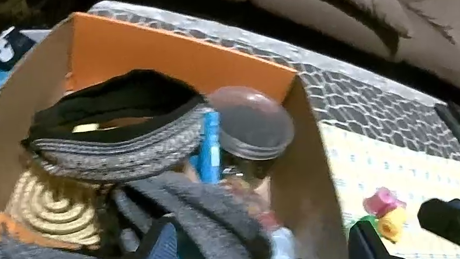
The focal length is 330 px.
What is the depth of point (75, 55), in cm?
29.0
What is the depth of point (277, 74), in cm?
32.7
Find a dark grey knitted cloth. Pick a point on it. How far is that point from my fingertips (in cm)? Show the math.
Where the fingertips would meet: pixel (260, 226), depth: about 13.1 cm
Dark grey knitted cloth: pixel (223, 231), depth: about 20.7 cm
Ahead = object depth - fingertip depth = 20.7 - 13.1 = 7.6 cm
Right of the fingertips: about -2.4 cm
Down from the fingertips: about 2.4 cm
Total distance = sqrt(ahead^2 + right^2 + down^2) = sqrt(7.6^2 + (-2.4)^2 + 2.4^2) = 8.3 cm
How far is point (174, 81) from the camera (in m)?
0.273
